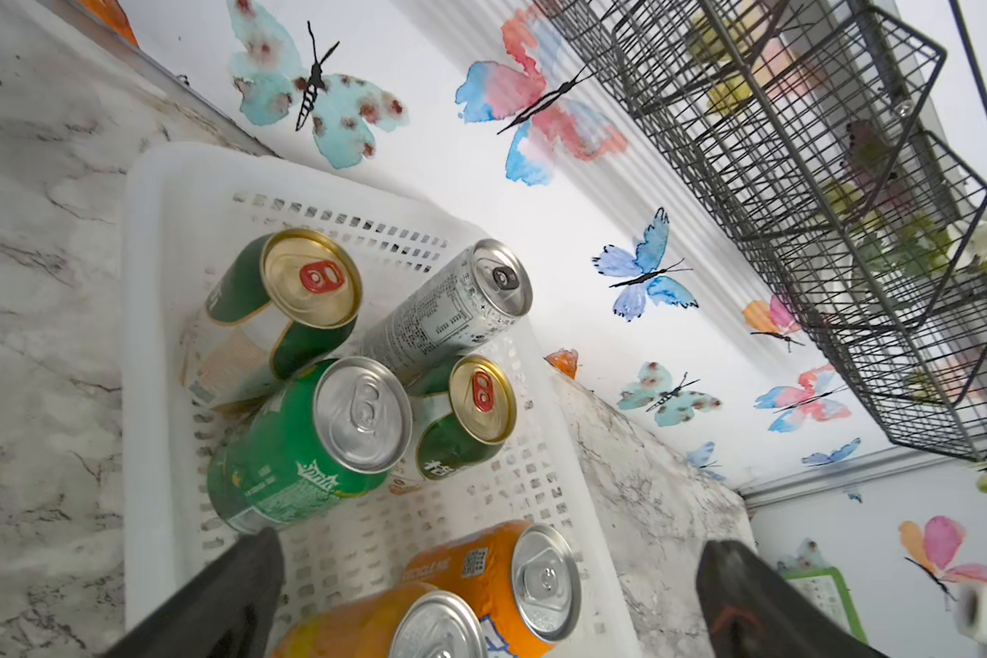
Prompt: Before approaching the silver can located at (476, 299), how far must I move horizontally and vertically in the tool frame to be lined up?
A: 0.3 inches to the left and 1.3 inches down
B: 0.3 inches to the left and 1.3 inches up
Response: A: 0.3 inches to the left and 1.3 inches down

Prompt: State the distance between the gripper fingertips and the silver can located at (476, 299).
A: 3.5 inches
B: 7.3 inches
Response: B: 7.3 inches

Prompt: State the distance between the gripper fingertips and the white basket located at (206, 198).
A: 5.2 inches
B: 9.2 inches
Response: B: 9.2 inches

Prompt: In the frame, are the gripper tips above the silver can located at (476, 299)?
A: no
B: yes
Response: A: no

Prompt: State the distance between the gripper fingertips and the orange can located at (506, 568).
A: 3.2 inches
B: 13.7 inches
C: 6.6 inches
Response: C: 6.6 inches

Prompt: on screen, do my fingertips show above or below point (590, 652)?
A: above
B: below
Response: A: above

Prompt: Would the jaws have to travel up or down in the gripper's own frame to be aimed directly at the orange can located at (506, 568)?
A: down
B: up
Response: A: down

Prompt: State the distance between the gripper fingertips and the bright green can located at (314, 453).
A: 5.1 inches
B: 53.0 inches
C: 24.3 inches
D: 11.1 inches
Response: A: 5.1 inches

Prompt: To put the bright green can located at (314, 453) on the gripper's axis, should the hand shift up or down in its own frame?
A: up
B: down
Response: B: down

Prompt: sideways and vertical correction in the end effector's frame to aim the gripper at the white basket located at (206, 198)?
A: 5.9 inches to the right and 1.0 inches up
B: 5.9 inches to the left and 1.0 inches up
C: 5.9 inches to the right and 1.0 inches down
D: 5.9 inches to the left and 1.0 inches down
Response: B: 5.9 inches to the left and 1.0 inches up

